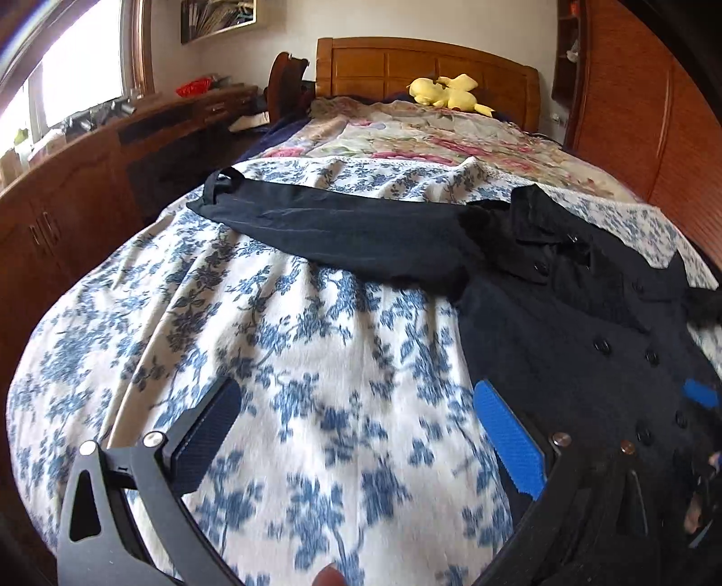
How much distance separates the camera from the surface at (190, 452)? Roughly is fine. 7 cm, roughly.
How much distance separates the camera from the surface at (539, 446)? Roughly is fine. 6 cm, roughly.
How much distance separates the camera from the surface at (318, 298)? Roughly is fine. 25 cm, roughly.
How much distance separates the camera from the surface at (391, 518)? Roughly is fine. 11 cm, roughly.
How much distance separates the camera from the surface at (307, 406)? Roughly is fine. 17 cm, roughly.
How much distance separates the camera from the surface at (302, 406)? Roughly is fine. 17 cm, roughly.
